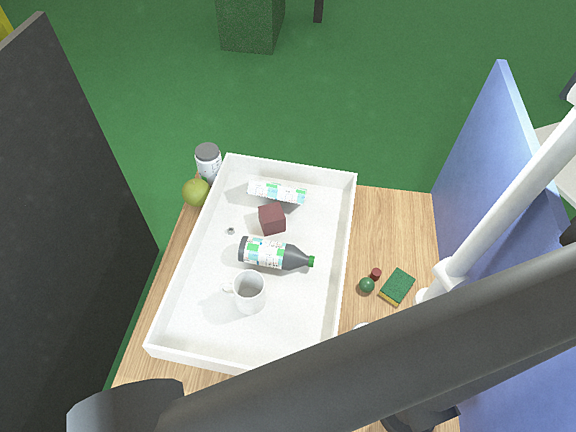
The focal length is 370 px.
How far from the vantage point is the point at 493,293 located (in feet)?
0.969

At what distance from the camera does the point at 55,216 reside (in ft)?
3.262

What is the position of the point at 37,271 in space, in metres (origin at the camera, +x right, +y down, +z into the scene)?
(-0.640, 0.140, 0.950)

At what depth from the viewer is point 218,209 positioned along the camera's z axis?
1.097m

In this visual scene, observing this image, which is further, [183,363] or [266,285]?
[266,285]

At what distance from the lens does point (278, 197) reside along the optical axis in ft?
3.384

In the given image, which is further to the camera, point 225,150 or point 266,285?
point 225,150

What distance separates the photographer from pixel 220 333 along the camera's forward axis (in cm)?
87.6

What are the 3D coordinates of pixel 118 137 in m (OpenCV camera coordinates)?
(-0.986, -0.458, 2.166)

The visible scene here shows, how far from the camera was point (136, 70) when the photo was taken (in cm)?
257.4

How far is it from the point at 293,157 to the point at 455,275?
144.0 cm

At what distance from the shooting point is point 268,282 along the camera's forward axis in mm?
957

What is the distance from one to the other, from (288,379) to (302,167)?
2.876 feet

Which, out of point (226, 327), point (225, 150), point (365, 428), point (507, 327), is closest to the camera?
point (507, 327)

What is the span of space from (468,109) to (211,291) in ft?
7.104

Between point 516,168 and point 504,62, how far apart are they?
282 millimetres

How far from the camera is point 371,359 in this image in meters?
0.277

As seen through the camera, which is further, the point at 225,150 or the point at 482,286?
the point at 225,150

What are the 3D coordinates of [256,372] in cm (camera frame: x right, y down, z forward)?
(-2.5, 12.4, 29.4)

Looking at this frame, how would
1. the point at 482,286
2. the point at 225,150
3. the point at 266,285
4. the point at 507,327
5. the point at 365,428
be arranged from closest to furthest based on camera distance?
the point at 507,327 < the point at 482,286 < the point at 365,428 < the point at 266,285 < the point at 225,150

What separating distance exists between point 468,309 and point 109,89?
2.674m

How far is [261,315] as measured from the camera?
90.3cm

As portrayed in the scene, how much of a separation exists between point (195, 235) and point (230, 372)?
13.74 inches
